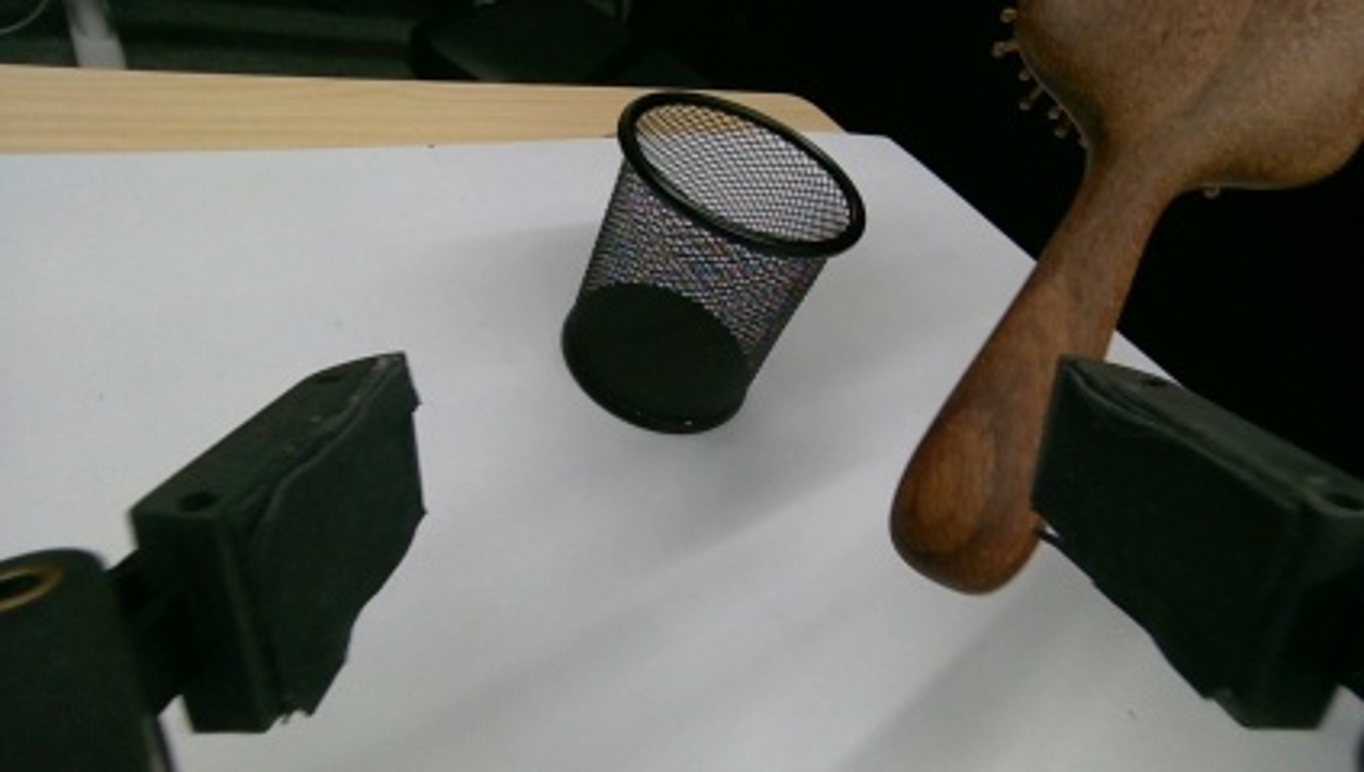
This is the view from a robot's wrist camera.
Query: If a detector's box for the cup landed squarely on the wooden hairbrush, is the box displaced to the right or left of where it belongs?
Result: right
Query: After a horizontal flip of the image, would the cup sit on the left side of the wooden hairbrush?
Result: no
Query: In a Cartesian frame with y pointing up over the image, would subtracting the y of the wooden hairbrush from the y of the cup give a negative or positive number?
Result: negative
